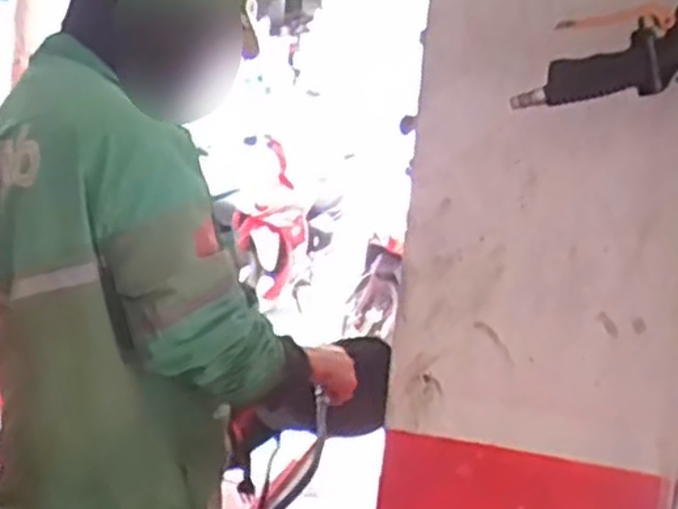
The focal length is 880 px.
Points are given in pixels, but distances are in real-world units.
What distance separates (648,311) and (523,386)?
0.145m

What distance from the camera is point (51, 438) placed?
1030mm

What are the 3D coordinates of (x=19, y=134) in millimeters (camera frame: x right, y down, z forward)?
(-356, -133, 1008)

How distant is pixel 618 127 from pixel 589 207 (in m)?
0.077

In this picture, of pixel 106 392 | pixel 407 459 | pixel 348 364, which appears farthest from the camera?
pixel 348 364

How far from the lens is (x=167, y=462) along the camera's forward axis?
3.585ft

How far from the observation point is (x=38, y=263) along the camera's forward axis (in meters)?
0.983

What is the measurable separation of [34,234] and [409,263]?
424mm

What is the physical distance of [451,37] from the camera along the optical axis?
0.796 meters

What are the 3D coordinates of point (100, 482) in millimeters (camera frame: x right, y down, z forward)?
(-280, 268, 1043)

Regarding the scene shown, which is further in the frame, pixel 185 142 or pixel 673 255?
pixel 185 142

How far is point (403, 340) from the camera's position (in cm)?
89.2

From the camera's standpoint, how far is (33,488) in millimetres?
1063

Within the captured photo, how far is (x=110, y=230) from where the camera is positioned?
0.965 metres

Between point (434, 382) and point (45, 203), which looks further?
point (45, 203)

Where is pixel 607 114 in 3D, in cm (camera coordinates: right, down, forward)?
(24.4, -12.7, 78.9)

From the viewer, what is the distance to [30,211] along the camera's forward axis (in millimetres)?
994

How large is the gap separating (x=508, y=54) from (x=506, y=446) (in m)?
0.391

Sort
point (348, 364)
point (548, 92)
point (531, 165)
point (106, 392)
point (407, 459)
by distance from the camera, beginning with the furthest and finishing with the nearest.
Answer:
point (348, 364) > point (106, 392) > point (407, 459) > point (531, 165) > point (548, 92)

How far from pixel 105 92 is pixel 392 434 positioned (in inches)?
19.17

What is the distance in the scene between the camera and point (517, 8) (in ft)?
2.585

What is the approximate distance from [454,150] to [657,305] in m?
0.239

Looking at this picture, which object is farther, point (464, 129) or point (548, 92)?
point (464, 129)
